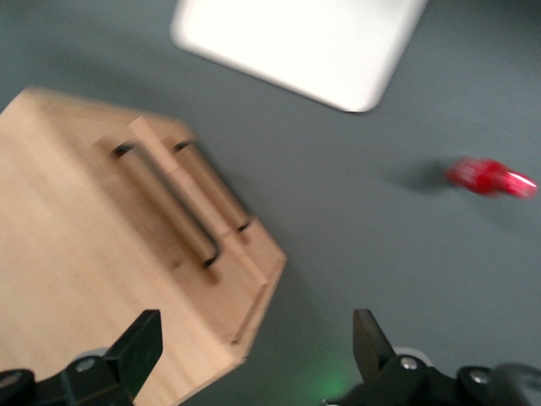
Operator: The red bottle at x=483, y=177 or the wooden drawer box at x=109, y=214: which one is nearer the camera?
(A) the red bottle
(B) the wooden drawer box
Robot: B
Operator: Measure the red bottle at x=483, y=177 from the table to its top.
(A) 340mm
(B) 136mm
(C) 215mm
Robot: B
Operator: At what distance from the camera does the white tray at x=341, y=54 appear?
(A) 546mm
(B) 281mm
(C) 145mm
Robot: A
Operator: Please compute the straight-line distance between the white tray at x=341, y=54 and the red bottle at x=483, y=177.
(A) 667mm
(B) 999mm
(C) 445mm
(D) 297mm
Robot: D
